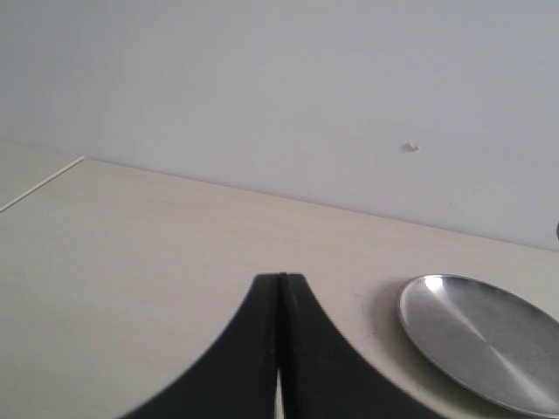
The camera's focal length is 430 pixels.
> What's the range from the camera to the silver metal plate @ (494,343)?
46.4cm.
